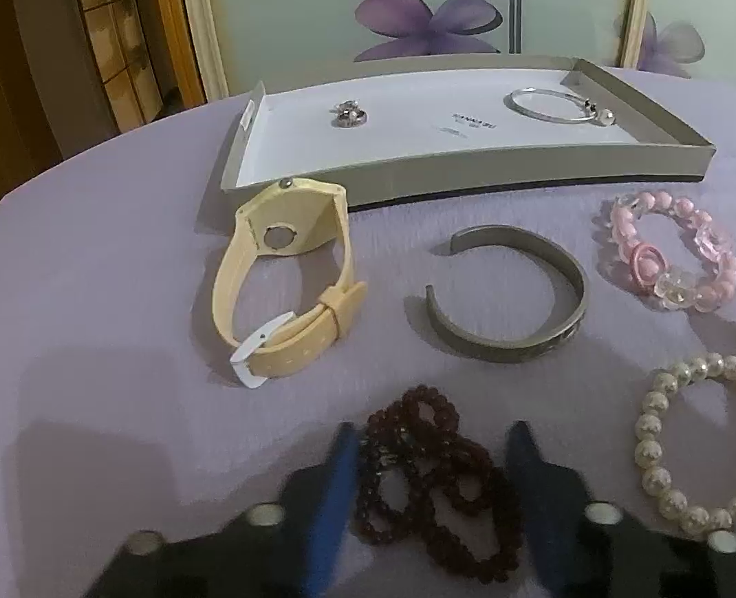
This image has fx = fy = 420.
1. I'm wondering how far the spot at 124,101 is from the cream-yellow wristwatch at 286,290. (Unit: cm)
Roughly 289.5 centimeters
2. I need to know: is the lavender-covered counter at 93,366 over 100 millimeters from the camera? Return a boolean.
True
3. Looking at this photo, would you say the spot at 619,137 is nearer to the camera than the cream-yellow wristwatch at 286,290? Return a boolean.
False
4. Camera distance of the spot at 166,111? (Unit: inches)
Roughly 113.8 inches
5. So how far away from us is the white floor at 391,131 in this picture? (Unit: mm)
Roughly 270 millimeters
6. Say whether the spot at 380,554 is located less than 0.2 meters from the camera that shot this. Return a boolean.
True
